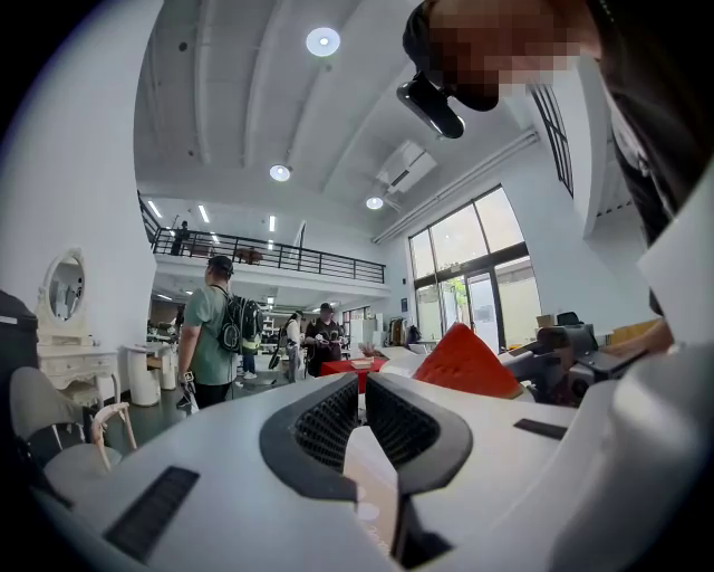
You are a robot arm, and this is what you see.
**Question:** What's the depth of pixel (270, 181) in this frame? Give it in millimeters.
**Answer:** Roughly 4973mm.

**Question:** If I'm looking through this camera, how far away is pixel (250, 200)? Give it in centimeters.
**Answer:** Pixel (250, 200) sits about 481.1cm away.

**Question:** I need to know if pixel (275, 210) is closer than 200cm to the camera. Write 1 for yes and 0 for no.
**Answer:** 0

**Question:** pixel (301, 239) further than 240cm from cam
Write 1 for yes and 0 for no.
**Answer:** 1

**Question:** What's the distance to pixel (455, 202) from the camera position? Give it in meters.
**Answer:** 4.349m from the camera.

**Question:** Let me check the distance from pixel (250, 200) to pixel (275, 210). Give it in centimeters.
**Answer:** 94.8cm

